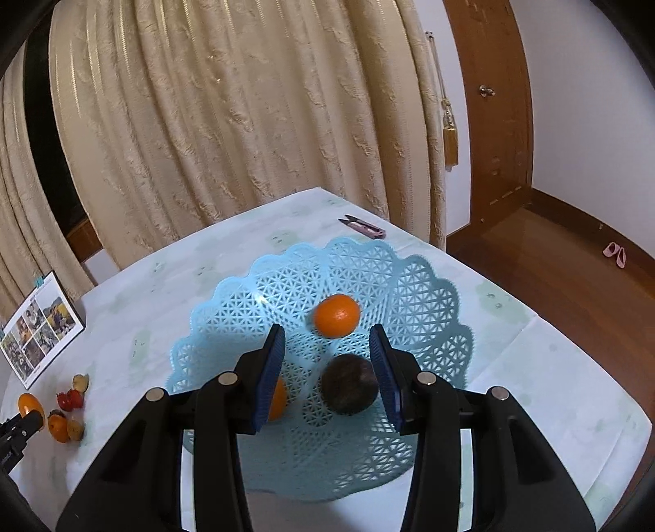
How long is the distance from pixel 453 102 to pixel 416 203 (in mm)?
619

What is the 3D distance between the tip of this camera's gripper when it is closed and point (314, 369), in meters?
0.08

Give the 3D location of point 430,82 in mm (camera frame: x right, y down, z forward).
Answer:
(356, -626, 623)

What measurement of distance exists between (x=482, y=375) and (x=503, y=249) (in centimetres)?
158.9

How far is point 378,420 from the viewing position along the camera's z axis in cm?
14.0

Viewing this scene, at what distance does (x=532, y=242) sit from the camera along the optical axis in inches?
51.30

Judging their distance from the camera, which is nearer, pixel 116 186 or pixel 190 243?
pixel 190 243

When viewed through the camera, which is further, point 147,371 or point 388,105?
point 388,105

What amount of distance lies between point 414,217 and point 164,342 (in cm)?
87.7

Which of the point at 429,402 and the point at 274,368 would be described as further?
the point at 274,368

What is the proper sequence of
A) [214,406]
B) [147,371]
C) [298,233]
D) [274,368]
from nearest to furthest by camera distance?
1. [214,406]
2. [274,368]
3. [147,371]
4. [298,233]

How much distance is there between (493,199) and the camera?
1.36 meters

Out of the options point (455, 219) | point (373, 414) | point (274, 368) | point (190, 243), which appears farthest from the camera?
point (455, 219)

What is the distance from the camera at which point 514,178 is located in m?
1.39

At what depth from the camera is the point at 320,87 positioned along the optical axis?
23.05 inches

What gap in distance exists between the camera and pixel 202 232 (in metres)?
0.46

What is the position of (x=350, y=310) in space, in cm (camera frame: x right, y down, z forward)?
(2.0, 3.3, 19.5)

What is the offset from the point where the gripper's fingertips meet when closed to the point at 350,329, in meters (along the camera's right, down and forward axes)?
(0.019, 0.012, 0.066)

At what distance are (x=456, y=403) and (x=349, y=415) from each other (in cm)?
11.2

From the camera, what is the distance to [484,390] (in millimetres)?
138

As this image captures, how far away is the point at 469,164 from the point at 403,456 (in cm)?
143.1

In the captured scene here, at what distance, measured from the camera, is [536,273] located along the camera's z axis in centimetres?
110.2

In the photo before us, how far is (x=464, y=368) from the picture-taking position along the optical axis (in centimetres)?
11.2

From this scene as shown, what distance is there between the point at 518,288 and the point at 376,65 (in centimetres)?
126.4

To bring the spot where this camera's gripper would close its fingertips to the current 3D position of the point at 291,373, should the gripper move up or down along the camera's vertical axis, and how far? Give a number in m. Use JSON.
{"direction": "down", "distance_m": 0.048}

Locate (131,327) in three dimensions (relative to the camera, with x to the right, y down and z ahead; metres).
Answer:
(-0.294, 0.091, 0.293)

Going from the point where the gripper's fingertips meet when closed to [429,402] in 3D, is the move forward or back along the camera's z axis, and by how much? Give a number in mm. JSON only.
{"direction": "back", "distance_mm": 66}
